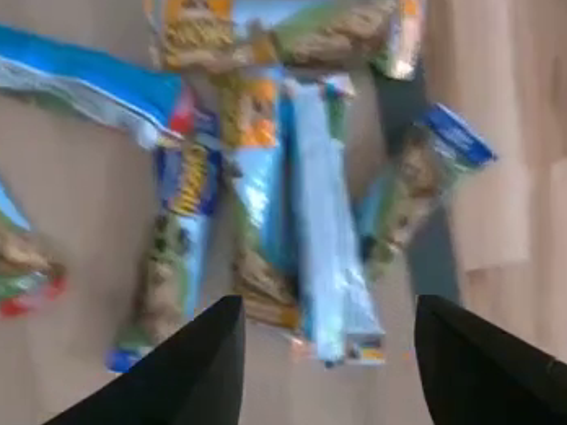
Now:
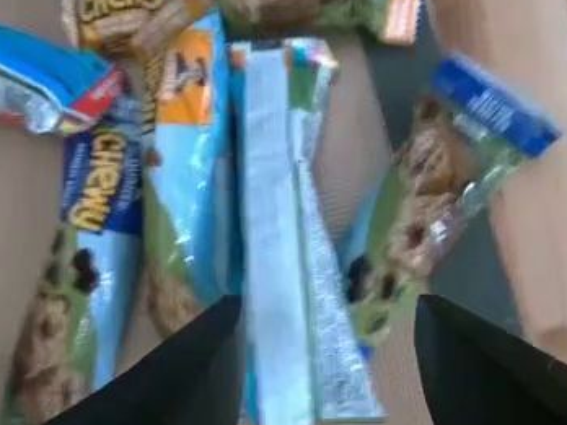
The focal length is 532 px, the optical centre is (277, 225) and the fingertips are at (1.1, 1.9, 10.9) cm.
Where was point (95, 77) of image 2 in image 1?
[176, 95]
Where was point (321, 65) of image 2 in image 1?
[346, 98]
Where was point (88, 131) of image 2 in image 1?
[181, 144]
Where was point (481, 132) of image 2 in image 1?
[451, 154]
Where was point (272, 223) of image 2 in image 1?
[325, 225]
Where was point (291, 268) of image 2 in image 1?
[335, 253]
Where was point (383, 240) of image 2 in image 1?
[383, 225]
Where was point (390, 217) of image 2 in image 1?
[388, 209]
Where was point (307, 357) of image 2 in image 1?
[341, 302]
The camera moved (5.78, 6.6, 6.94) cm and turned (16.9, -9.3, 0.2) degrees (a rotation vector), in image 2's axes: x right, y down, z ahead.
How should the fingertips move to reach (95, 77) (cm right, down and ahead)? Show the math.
In image 1: (176, 95)
Lens distortion: small
Without the rotation = (176, 95) rotated by (-16.9, 9.3, -0.2) degrees = (265, 256)
Disparity in y = 256 - 77 = 179 px
Pixels from centre = 256 - 225 = 31 px
Depth = (focal length · move down - pixels from centre · move ahead) / disparity = (532 · 6.6 - 31 · 6.94) / 179 = (3511.2 - 215.14) / 179 = 3296.06 / 179 = 18.4 cm
Right of the camera = (x - centre x) · depth / focal length = (95 - 277) · 18.4 / 532 = -6.3 cm
Down from the camera = (y - centre y) · depth / focal length = (77 - 225) · 18.4 / 532 = -5.1 cm
From the fingertips = (right, down, depth) - fingertips = (-6.3, -5.1, 18.4) - (1.1, 1.9, 10.9) = (-7.4, -7.0, 7.5) cm
If I closed now, would that point be between the fingertips? no
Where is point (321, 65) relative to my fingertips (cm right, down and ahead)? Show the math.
In image 1: (346, 98)
Lens distortion: small
Without the rotation = (346, 98) rotated by (-16.9, 9.3, -0.2) degrees = (434, 256)
Disparity in y = 256 - 65 = 191 px
Pixels from centre = 256 - 225 = 31 px
Depth = (focal length · move down - pixels from centre · move ahead) / disparity = (532 · 6.6 - 31 · 6.94) / 191 = (3511.2 - 215.14) / 191 = 3296.06 / 191 = 17.3 cm
Right of the camera = (x - centre x) · depth / focal length = (321 - 277) · 17.3 / 532 = 1.4 cm
Down from the camera = (y - centre y) · depth / focal length = (65 - 225) · 17.3 / 532 = -5.2 cm
From the fingertips = (right, down, depth) - fingertips = (1.4, -5.2, 17.3) - (1.1, 1.9, 10.9) = (0.3, -7.1, 6.4) cm
If I closed now, would that point be between the fingertips? no
